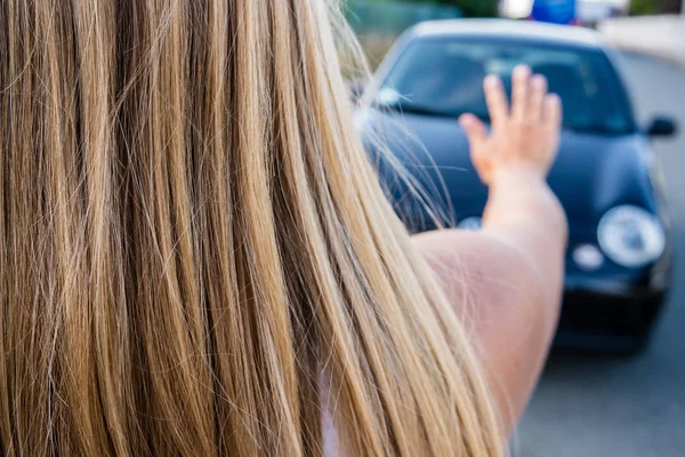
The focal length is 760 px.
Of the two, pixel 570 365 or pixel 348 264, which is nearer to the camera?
pixel 348 264

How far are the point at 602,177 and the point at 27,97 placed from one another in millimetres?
3072

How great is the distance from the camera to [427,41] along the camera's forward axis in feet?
15.0

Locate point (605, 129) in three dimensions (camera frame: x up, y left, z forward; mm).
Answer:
(523, -1393, 4008)

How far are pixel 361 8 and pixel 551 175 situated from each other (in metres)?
16.6

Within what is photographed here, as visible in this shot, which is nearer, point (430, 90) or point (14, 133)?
point (14, 133)

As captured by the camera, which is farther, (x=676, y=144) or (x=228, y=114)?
(x=676, y=144)

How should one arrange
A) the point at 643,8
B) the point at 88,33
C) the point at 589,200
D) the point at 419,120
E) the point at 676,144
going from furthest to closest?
the point at 643,8 > the point at 676,144 > the point at 419,120 > the point at 589,200 > the point at 88,33

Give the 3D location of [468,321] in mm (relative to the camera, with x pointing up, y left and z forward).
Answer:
(-116, -158, 947)

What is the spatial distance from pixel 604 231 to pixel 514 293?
229cm

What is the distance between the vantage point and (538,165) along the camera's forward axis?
1425 millimetres

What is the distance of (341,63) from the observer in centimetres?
122

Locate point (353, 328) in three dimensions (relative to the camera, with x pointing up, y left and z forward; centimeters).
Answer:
(-10, -1, 76)

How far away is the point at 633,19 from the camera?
47000 millimetres

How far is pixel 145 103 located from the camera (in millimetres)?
666

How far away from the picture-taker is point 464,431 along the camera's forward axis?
849 millimetres

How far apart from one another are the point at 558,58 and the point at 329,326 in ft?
13.3

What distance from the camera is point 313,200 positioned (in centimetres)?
73

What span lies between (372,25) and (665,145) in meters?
11.6

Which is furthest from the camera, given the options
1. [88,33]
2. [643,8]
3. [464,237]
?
[643,8]

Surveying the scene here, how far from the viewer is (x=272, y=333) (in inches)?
28.1

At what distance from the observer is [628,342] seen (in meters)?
3.18

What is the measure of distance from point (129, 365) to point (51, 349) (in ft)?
0.23
